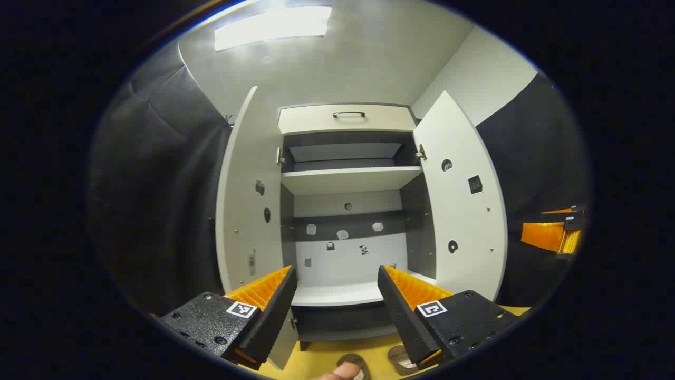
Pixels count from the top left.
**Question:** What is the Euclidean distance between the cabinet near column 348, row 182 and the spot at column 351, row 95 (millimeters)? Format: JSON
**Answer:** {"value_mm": 1686}

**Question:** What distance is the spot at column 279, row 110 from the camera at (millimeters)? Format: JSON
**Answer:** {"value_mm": 568}

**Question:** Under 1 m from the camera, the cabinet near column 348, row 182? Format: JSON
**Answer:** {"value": true}

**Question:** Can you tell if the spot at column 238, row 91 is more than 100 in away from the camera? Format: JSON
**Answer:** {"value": false}

